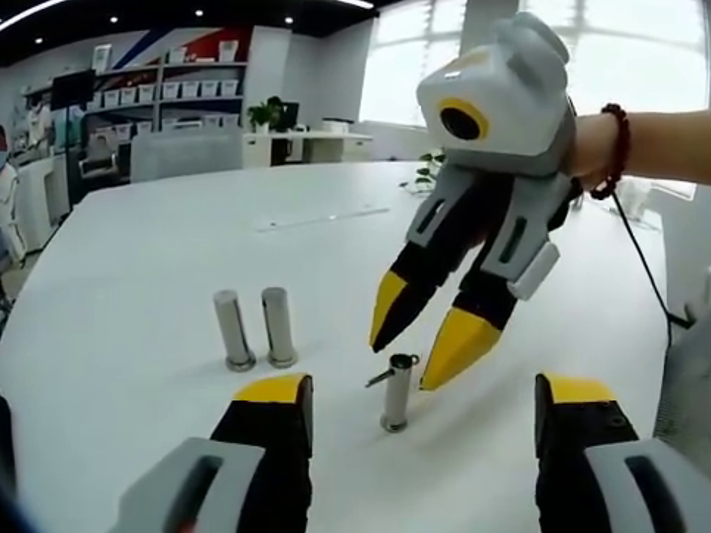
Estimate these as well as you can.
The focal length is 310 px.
[request] Pixel <648, 121> vs pixel <557, 242>: is the first one nearer the camera?
[reply] Yes
[request] Can you estimate how far pixel <253, 130> is from pixel <611, 236>? Give it in meters. No need to be exact.
[reply] 3.5 meters
[request] 4.1 meters: is pixel <253, 130> farther than that from the camera?
[reply] No
